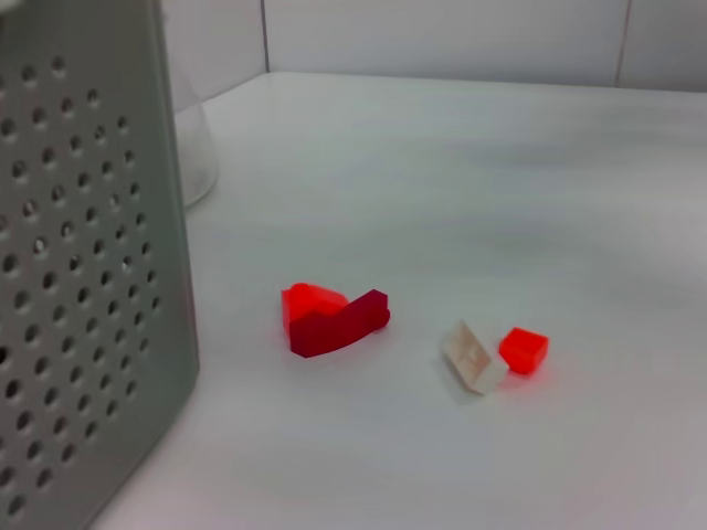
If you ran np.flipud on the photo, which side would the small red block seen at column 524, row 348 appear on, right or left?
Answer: Right.
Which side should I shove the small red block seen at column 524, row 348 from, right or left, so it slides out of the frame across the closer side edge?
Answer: Left.
